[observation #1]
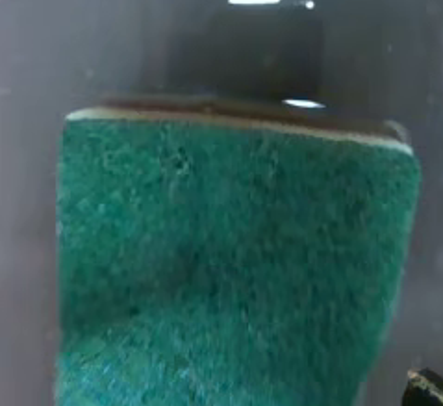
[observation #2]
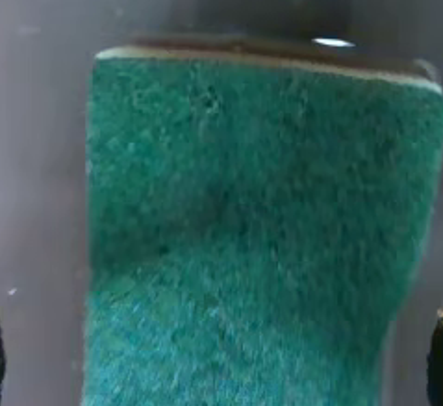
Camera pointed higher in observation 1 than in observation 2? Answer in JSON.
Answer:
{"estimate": "yes"}
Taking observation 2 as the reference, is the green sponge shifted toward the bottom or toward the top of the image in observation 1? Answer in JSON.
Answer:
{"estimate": "toward the bottom"}
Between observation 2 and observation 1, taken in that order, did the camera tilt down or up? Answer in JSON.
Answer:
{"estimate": "up"}
